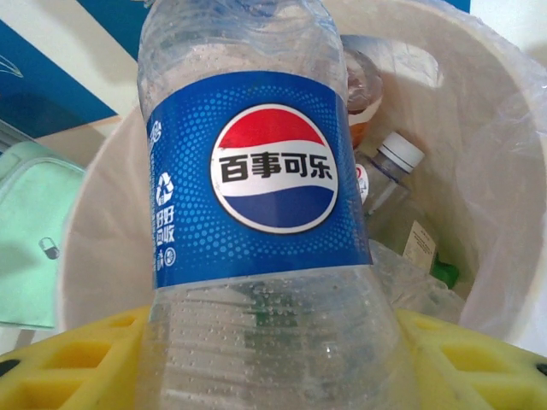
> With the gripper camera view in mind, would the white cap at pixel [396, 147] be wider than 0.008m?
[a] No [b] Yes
[b] Yes
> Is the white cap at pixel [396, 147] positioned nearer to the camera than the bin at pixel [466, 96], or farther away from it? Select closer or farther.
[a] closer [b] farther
[b] farther
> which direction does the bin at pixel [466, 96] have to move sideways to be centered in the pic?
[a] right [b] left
[b] left
